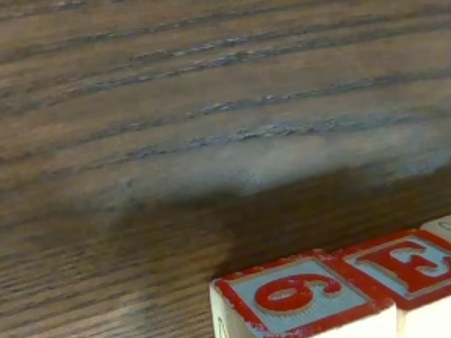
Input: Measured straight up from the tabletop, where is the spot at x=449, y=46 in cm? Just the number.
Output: 0.0
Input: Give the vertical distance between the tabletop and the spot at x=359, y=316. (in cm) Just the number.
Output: 2.9
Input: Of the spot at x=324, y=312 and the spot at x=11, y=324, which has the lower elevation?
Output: spot at x=11, y=324
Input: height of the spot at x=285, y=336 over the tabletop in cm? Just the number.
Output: 2.7
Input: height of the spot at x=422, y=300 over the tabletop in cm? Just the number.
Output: 2.9
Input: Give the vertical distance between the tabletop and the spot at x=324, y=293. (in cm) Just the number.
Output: 1.8
